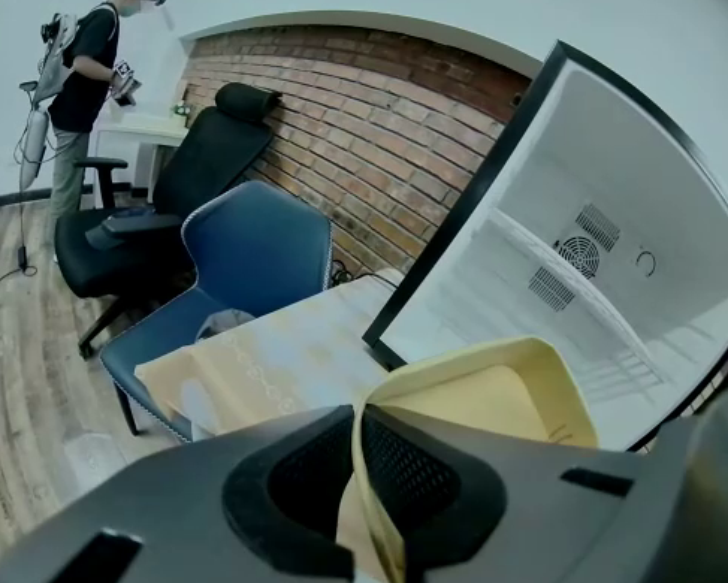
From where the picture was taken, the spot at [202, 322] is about 61.3 cm away.
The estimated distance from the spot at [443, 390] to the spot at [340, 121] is 91.7 cm.
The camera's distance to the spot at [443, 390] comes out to 14.2 cm.
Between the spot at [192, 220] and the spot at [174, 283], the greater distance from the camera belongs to the spot at [174, 283].
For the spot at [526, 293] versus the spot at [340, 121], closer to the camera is the spot at [526, 293].
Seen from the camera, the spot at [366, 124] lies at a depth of 68.2 cm.
